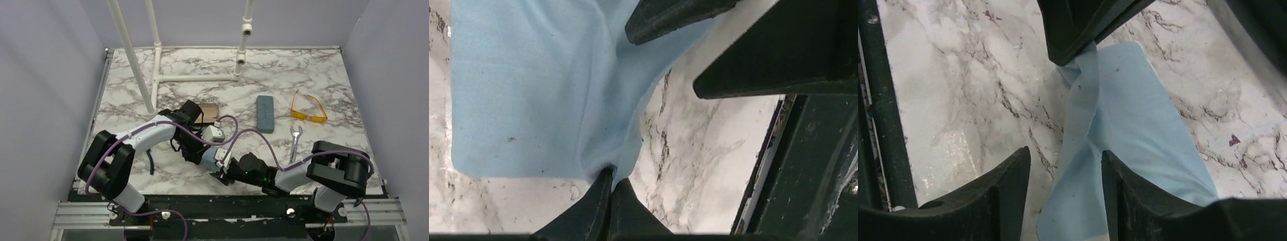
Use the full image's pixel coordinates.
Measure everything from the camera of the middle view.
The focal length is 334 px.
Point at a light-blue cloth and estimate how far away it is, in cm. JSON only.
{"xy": [524, 58], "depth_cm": 14.7}
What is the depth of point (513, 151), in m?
0.161
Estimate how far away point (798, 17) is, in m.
0.128
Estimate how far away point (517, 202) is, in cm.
17.1
